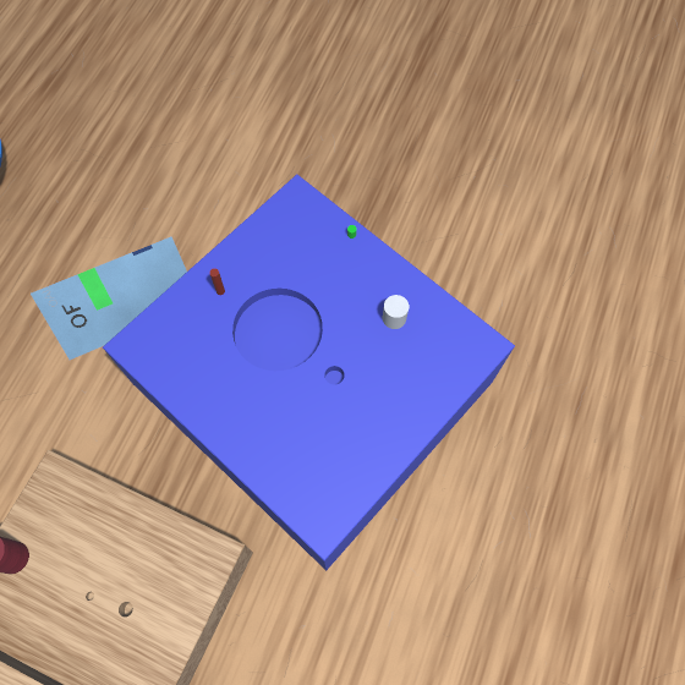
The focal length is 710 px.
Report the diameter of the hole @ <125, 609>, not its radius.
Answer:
Roughly 8 millimeters
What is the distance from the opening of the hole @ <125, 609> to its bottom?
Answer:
Roughly 11 millimeters
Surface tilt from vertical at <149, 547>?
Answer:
Roughly 90 deg
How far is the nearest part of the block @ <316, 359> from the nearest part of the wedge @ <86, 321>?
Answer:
Roughly 9 millimeters
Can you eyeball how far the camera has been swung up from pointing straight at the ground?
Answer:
Roughly 22 deg
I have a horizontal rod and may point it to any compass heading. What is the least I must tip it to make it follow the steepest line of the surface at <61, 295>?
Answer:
Roughly 53 deg
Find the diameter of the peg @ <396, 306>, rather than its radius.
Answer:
Roughly 14 millimeters
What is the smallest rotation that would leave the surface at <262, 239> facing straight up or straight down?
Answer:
Roughly 0 deg
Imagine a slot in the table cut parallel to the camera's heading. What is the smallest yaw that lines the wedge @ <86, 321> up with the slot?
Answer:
Roughly 63 deg
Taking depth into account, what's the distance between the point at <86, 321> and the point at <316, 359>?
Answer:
Roughly 164 millimeters
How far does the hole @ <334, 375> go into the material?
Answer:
Roughly 8 millimeters
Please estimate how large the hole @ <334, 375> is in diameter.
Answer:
Roughly 11 millimeters
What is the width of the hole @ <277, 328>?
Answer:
Roughly 51 millimeters
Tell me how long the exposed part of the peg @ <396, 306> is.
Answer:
Roughly 16 millimeters
